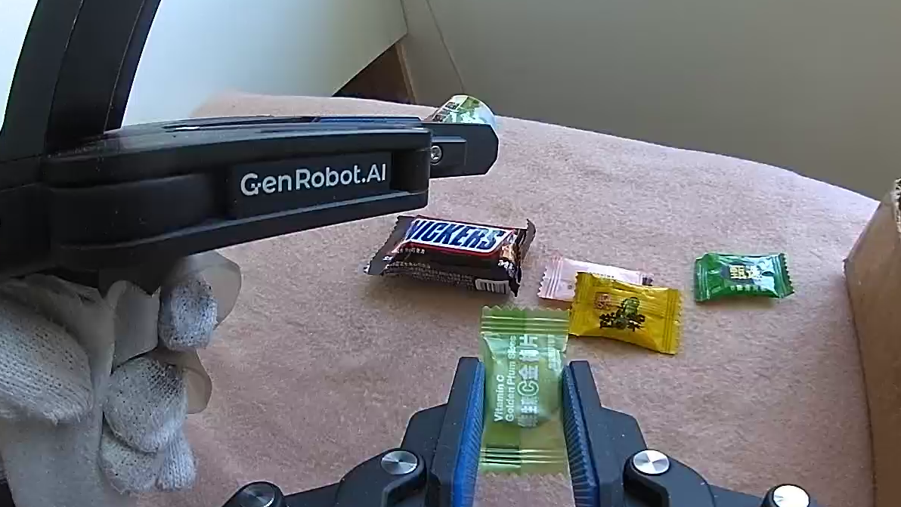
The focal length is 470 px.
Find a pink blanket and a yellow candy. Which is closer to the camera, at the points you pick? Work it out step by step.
Pink blanket: pixel (666, 201), depth ≈ 23.6 cm
Yellow candy: pixel (625, 311), depth ≈ 18.6 cm
Depths: 18.6 < 23.6
Answer: yellow candy
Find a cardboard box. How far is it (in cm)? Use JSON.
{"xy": [893, 352], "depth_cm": 12.8}
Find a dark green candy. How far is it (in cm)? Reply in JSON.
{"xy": [741, 276], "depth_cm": 19.3}
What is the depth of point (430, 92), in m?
0.803
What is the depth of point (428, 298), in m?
0.212
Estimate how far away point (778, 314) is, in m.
0.184
